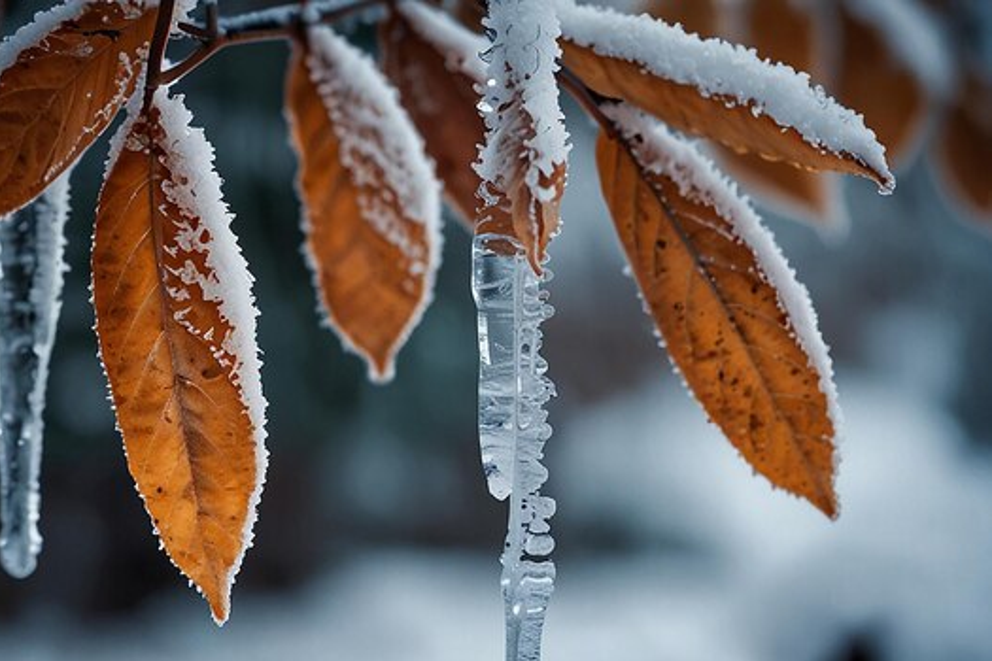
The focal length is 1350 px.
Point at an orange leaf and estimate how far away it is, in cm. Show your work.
Location: (180, 344)
Edge pixels: (157, 95), (218, 620)
Apparent size = sqrt((218 - 157)**2 + (620 - 95)**2) = 529 px
Real size ~ 7.7 cm
Distance = focal length * real size / apparent size = 1350 * 7.7 / 529 = 19.7 cm
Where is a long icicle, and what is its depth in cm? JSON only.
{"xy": [514, 465], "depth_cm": 20.2}
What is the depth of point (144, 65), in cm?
20.2
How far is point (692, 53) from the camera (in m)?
0.21
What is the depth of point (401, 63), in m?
0.27
